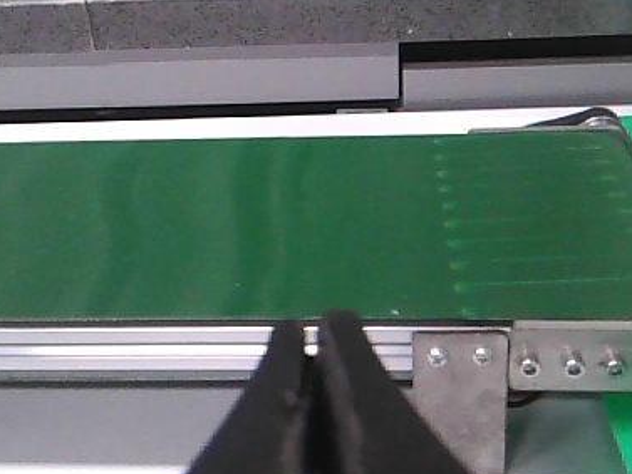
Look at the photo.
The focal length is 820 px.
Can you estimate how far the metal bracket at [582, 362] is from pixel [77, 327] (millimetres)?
Looks like 181 mm.
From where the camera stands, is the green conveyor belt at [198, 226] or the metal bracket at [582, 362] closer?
The metal bracket, I think.
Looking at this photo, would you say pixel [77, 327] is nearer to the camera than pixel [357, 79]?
Yes.
